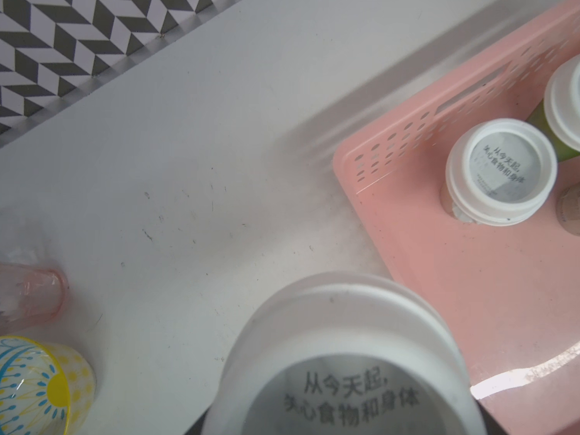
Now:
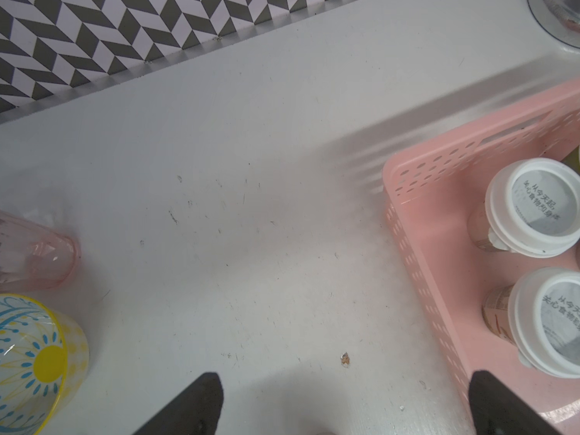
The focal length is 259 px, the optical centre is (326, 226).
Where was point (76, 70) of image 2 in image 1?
[26, 98]
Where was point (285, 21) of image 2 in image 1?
[228, 2]
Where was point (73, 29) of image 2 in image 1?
[8, 57]
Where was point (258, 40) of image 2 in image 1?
[203, 29]
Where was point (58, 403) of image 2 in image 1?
[68, 426]
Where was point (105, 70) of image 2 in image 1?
[55, 93]
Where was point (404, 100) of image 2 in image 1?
[363, 71]
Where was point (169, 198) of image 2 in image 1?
[142, 216]
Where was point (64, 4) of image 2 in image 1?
out of view
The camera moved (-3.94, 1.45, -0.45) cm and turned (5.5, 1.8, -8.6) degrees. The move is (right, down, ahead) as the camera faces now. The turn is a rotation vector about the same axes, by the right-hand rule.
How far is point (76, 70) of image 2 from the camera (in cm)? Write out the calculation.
Match in image 1: (26, 98)
Lens distortion: small, but non-square pixels can throw off triangulation
Depth by eye: about 31.9 cm
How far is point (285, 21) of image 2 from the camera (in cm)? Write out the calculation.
Match in image 1: (228, 2)
Lens distortion: small, but non-square pixels can throw off triangulation
Depth by eye: about 33.9 cm
